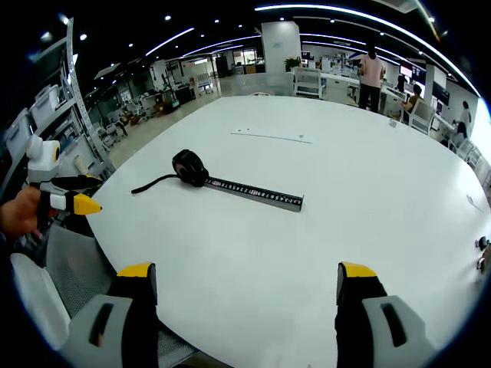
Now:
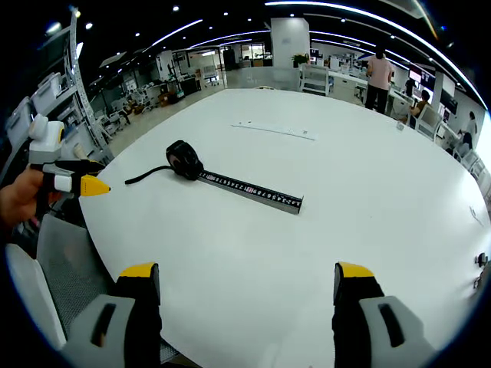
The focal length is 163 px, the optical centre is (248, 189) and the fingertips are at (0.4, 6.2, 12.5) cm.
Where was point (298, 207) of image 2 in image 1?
[299, 205]
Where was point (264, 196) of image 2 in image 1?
[267, 197]
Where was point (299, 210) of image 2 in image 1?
[300, 208]
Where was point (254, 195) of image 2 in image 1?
[258, 197]
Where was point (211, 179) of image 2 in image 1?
[217, 185]
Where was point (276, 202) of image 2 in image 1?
[279, 202]
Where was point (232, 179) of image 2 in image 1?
[236, 184]
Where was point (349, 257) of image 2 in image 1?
[351, 257]
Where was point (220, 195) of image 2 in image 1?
[226, 200]
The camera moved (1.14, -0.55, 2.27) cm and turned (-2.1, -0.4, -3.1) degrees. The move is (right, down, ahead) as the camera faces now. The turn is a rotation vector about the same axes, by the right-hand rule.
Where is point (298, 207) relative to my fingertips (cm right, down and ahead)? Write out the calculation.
In image 1: (299, 205)
Lens distortion: small
With the camera's turn undone = (299, 205) rotated by (2.1, 0.4, 3.1) degrees = (299, 202)
Shift in y = 202 - 207 = -5 px, too small to triangulate
Depth by eye ≈ 27.1 cm
Right of the camera ≈ 8.7 cm
Down from the camera ≈ 3.1 cm
From the fingertips = (right, down, depth) - fingertips = (8.7, 3.1, 27.1) - (0.4, 6.2, 12.5) = (8.3, -3.1, 14.6) cm
If I closed now, would that point be between the fingertips? no
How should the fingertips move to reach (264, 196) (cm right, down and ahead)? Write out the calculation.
In image 1: (267, 197)
Lens distortion: small
With the camera's turn undone = (267, 197) rotated by (2.1, 0.4, 3.1) degrees = (268, 192)
Shift in x = 268 - 264 = 4 px, too small to triangulate
Depth by eye ≈ 29.9 cm
Right of the camera = (x - centre x) · depth / focal length = (264 - 248) · 29.9 / 163 = 2.9 cm
Down from the camera = (y - centre y) · depth / focal length = (196 - 189) · 29.9 / 163 = 1.3 cm
From the fingertips = (right, down, depth) - fingertips = (2.9, 1.3, 29.9) - (0.4, 6.2, 12.5) = (2.5, -4.9, 17.4) cm
If I closed now, would that point be between the fingertips? no
